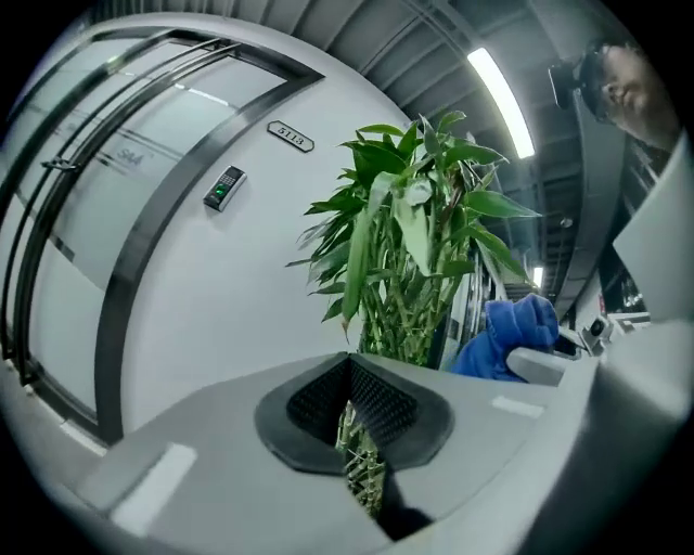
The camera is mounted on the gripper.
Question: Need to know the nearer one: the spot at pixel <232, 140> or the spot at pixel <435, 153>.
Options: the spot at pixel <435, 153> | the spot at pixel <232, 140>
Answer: the spot at pixel <435, 153>

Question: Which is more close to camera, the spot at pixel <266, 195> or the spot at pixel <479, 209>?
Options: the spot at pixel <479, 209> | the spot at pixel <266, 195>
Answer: the spot at pixel <479, 209>

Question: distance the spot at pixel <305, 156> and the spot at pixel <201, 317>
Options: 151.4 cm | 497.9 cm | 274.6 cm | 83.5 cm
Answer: 83.5 cm

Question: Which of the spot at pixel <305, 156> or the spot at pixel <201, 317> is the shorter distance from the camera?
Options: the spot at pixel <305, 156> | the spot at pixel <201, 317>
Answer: the spot at pixel <201, 317>

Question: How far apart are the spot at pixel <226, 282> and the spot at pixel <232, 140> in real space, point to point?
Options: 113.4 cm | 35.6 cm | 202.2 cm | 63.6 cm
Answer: 63.6 cm

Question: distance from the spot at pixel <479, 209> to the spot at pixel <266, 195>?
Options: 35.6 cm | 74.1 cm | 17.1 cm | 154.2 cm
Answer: 74.1 cm

